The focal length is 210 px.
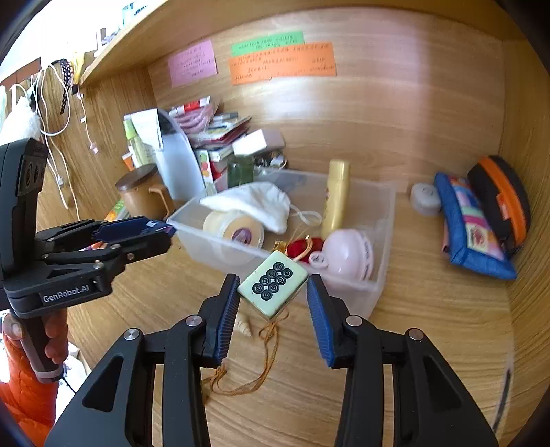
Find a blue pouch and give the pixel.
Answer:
[474, 230]

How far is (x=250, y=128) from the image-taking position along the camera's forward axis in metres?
0.41

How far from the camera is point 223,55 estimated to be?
12.39 inches

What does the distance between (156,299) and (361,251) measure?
0.860 feet

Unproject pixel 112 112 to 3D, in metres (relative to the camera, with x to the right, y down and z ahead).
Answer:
(-0.383, -0.281, 0.344)

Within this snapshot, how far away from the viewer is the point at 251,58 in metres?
0.30

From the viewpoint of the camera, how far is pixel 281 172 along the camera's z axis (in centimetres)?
31.1

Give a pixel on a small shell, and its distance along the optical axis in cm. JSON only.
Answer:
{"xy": [245, 325], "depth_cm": 20.0}

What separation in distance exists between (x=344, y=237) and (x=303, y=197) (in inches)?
5.41

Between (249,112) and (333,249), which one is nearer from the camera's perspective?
(333,249)

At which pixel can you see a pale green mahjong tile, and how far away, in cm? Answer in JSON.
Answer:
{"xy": [273, 283], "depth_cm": 11.3}

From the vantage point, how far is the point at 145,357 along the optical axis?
5.8 centimetres

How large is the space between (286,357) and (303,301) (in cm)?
6.5

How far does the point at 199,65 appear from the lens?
344 millimetres

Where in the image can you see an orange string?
(267,371)

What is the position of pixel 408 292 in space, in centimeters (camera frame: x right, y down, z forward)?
(16.0, 7.5, 20.4)

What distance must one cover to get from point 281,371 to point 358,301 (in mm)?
98

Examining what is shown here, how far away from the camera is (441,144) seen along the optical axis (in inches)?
10.10

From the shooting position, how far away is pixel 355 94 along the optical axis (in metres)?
0.28

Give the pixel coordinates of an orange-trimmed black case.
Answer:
[502,196]

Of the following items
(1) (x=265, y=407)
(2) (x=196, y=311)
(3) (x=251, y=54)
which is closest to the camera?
(1) (x=265, y=407)

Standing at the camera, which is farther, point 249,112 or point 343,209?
point 249,112
